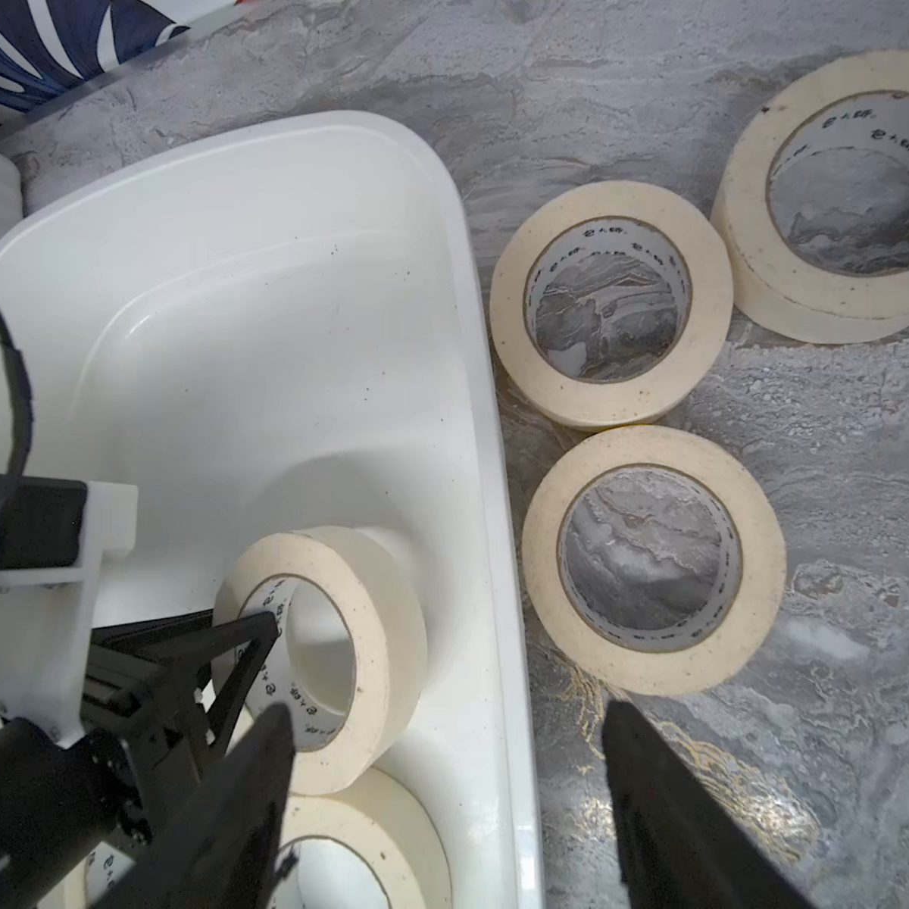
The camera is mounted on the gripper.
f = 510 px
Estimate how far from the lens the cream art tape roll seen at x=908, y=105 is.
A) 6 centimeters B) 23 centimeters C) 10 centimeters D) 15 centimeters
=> B)
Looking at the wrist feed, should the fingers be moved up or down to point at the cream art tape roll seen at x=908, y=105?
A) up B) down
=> A)
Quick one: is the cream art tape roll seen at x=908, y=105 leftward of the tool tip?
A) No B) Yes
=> A)
